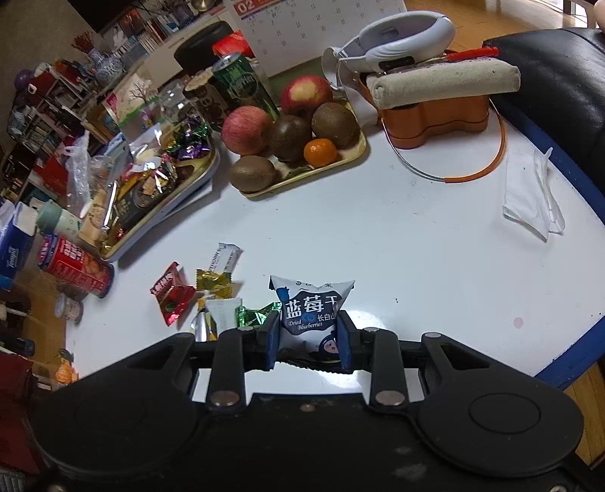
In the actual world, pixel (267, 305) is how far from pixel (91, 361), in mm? It comes to 413 millimetres.
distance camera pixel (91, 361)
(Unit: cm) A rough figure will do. It's about 39 centimetres away.
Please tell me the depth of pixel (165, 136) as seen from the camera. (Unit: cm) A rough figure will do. Around 43 centimetres.
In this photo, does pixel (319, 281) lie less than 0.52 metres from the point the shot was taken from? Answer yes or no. Yes.
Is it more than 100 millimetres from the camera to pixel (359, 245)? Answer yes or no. Yes.
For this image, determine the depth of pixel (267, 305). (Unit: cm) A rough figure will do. About 31 centimetres from the camera.
